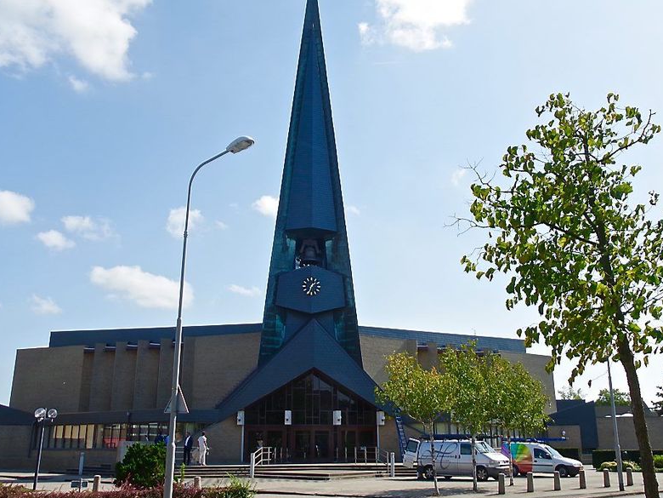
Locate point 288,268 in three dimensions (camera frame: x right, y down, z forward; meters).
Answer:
(-3.49, 1.59, 51.02)

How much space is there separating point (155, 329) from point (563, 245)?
53142 millimetres

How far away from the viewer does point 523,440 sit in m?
43.2

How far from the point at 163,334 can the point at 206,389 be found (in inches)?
388

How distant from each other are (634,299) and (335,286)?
1628 inches

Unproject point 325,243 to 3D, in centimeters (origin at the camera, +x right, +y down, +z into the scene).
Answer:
(-54, -43, 5281)

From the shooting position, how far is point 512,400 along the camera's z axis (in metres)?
32.4

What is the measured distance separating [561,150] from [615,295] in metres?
2.00

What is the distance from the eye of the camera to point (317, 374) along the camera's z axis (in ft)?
140

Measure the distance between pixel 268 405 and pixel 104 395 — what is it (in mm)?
17772

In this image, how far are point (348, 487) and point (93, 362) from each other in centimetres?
3339

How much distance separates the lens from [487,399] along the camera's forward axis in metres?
28.7

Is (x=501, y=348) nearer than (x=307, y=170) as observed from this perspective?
No

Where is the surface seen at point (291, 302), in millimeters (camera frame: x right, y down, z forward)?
(-3052, 4047, 47510)

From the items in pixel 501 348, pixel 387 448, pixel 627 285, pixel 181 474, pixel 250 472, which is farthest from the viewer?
pixel 501 348

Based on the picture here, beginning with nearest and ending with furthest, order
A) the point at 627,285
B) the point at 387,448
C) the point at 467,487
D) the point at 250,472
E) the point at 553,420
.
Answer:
the point at 627,285 < the point at 467,487 < the point at 250,472 < the point at 387,448 < the point at 553,420

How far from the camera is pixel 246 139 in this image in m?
14.0

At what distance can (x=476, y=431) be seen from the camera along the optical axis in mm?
26138

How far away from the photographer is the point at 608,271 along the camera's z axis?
822cm

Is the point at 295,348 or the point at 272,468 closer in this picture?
the point at 272,468

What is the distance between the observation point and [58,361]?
51.7 m

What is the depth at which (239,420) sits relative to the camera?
40.5 metres

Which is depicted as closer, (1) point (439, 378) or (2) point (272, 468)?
(1) point (439, 378)
